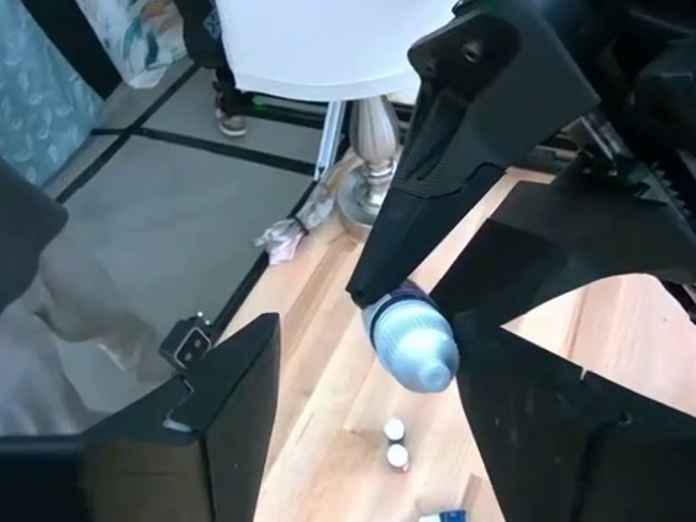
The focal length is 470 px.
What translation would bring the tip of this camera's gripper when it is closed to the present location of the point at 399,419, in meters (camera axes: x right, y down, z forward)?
(0.046, 0.145, 0.377)

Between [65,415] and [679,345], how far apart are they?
963 mm

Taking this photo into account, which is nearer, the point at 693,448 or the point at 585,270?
the point at 693,448

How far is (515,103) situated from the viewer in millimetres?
102

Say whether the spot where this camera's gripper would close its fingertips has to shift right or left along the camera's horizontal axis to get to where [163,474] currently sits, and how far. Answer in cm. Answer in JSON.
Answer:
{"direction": "left", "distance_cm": 2.4}

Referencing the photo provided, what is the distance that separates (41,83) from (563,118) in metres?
2.514

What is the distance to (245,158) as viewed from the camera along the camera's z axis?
2071mm

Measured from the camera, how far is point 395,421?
460 millimetres

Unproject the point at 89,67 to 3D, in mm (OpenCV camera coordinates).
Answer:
(-1293, -967, 2282)

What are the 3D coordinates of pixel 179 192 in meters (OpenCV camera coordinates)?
(-0.727, -0.297, 1.999)

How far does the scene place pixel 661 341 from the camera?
1.628 ft

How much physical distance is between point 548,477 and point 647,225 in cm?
7.2

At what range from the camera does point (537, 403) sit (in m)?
0.076

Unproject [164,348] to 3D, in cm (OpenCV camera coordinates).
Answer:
(-20.3, 9.7, 51.4)

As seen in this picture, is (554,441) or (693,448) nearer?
(693,448)

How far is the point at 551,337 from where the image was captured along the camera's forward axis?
1.693 feet

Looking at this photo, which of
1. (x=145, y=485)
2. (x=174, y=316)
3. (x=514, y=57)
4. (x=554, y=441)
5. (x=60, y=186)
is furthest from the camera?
(x=60, y=186)

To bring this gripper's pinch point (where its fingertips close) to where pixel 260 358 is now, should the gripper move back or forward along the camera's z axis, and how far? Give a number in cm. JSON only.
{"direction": "back", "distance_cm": 2.9}

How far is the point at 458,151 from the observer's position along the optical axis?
10.9cm

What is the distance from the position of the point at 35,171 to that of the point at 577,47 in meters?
2.503

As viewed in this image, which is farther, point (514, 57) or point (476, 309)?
point (476, 309)

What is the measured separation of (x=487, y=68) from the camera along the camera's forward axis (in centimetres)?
10.5

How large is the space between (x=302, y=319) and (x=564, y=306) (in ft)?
0.988

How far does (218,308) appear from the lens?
600 millimetres

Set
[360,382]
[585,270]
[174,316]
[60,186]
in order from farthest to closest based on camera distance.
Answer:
[60,186]
[174,316]
[360,382]
[585,270]

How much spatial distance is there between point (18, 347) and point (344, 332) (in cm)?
56.8

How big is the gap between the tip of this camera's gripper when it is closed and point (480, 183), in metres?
0.044
